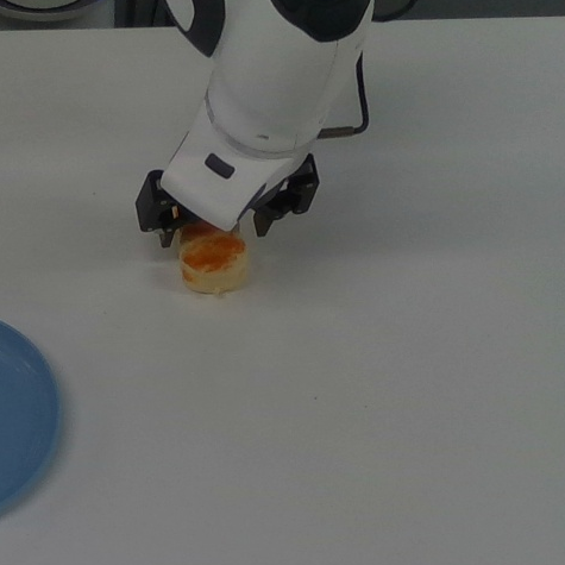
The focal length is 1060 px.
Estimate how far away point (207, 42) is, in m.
0.710
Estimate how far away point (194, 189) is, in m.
0.755
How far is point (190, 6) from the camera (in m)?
0.695
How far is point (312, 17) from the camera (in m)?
0.628
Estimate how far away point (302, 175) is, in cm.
87.6
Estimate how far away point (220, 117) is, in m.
0.741
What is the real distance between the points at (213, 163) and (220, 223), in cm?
4.2
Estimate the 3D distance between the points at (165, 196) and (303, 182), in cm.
11.8
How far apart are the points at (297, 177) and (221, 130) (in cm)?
15.1
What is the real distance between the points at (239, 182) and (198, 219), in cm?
14.0
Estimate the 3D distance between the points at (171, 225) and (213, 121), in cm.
16.0
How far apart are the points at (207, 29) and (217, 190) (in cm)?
11.0
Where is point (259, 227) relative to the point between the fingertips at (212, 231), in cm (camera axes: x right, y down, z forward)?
4.3, -0.3, 0.1
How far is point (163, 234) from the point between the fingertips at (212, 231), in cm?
5.3
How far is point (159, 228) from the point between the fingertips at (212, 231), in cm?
6.6
